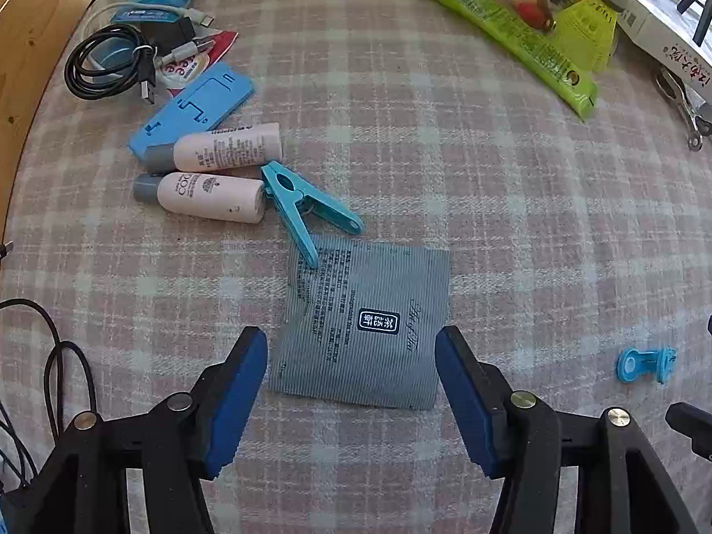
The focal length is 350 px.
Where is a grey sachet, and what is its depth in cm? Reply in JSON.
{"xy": [366, 327], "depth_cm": 14.8}
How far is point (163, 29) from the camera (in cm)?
17.1
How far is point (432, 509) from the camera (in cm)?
12.6
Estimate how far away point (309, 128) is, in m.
0.173
